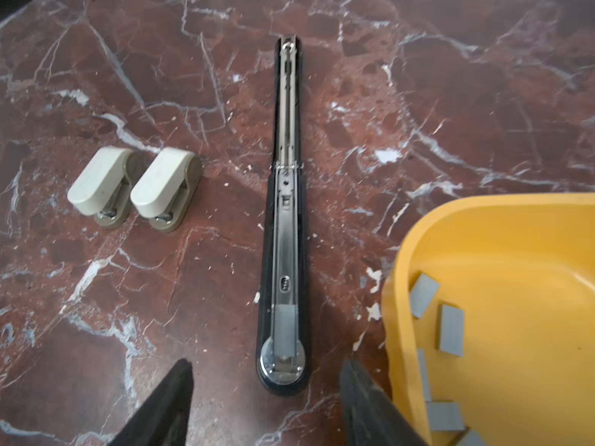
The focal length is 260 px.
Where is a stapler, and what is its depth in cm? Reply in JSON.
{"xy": [285, 232], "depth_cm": 17.6}
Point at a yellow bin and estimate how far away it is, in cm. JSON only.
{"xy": [401, 271], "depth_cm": 12.1}
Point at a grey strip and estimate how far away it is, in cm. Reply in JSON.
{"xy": [285, 328], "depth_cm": 15.2}
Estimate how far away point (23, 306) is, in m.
0.209
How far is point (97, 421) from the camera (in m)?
0.173
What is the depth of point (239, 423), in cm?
16.3
